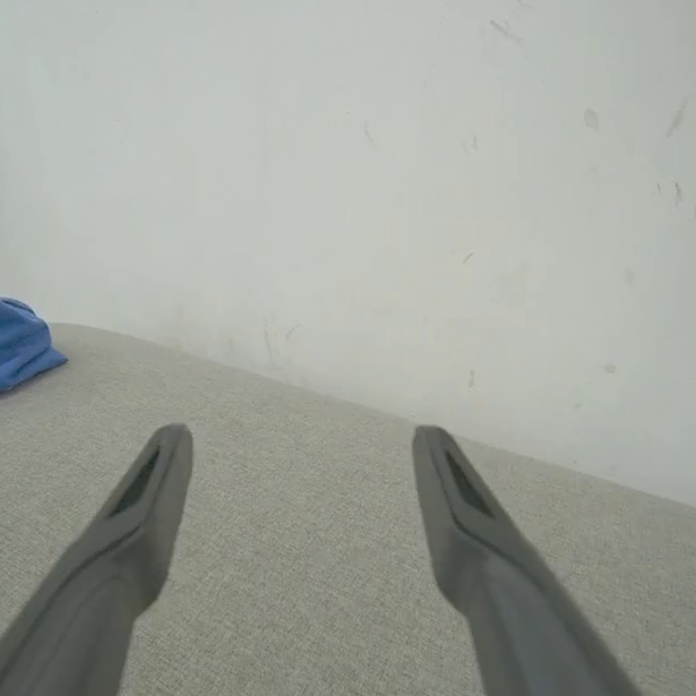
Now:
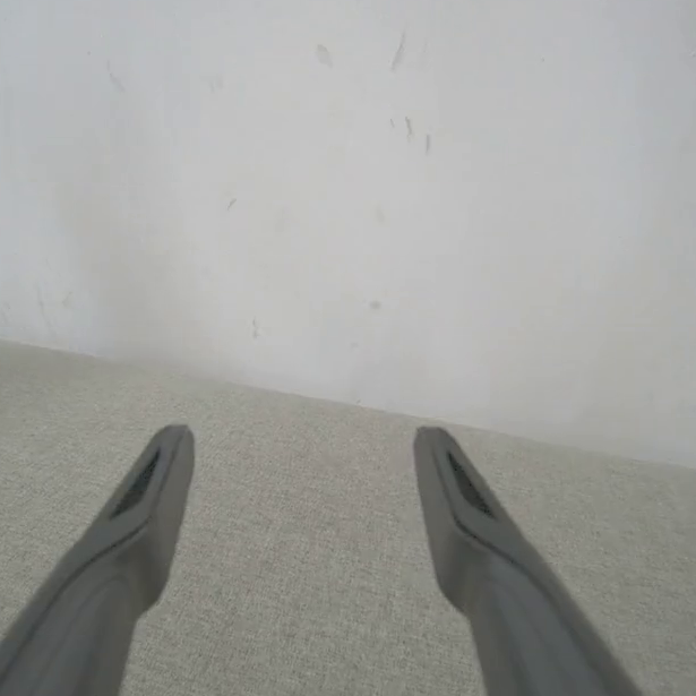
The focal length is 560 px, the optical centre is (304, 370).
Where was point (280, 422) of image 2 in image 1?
[527, 494]
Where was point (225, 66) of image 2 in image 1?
[480, 127]
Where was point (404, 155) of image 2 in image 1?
[667, 222]
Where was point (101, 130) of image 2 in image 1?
[346, 184]
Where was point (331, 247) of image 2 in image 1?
[568, 307]
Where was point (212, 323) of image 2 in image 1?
[428, 369]
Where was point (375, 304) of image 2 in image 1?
[610, 369]
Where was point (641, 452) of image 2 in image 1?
out of view
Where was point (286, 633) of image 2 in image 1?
out of view
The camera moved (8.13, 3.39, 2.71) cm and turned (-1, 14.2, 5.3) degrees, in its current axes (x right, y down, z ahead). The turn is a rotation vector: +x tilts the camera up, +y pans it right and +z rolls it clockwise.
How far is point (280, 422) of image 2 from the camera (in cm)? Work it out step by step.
In image 1: (527, 494)
Lens distortion: small
Without the rotation = (527, 494) rotated by (1, -14.2, -5.3) degrees = (387, 463)
Shift in x = 387 - 280 = 107 px
Pixels from centre = 387 - 304 = 83 px
Depth = (focal length × move right - pixels from centre × move ahead) / shift = (560 × 8.13 - 83 × 2.71) / 107 = (4552.8 - 224.93) / 107 = 4327.87 / 107 = 40.4 cm
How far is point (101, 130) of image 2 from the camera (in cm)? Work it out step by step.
In image 1: (346, 184)
Lens distortion: small
Without the rotation = (346, 184) rotated by (1, -14.2, -5.3) degrees = (188, 173)
Shift in x = 188 - 101 = 87 px
Pixels from centre = 188 - 304 = -116 px
Depth = (focal length × move right - pixels from centre × move ahead) / shift = (560 × 8.13 - (-116) × 2.71) / 87 = (4552.8 - (-314.36)) / 87 = 4867.16 / 87 = 55.9 cm
